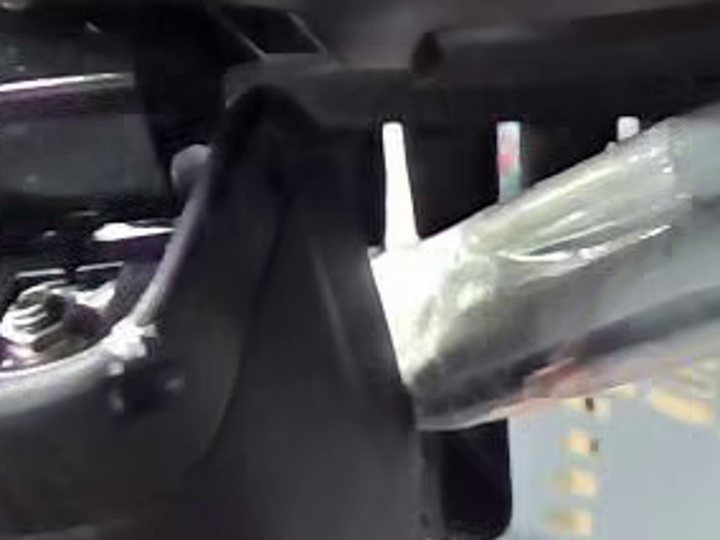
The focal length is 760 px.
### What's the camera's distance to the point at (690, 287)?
I'd say 2.8 inches.

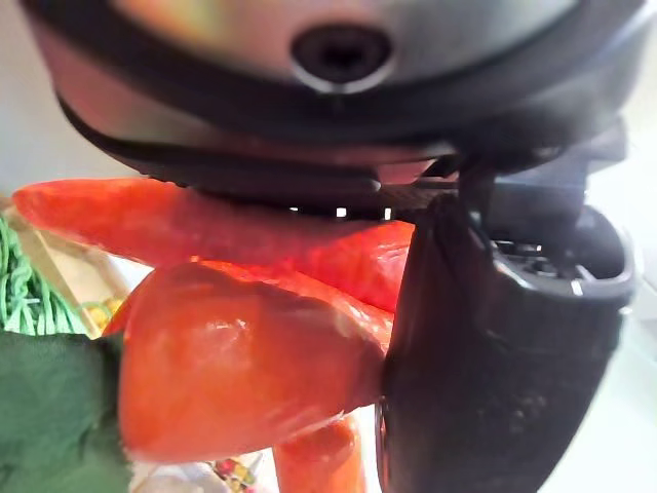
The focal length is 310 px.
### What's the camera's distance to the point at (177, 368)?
I'd say 2.4 inches.

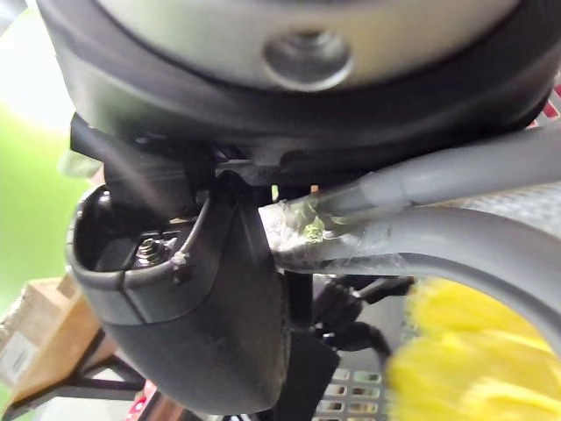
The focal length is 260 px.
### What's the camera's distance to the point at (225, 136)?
I'd say 2.1 inches.

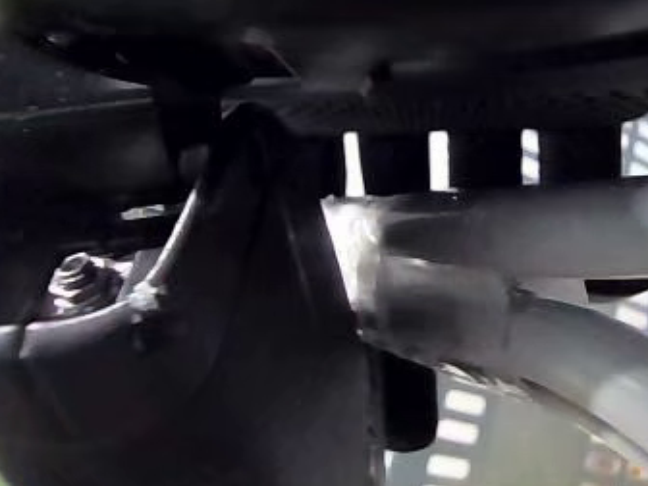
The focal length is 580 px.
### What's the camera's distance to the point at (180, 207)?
I'd say 2.7 inches.

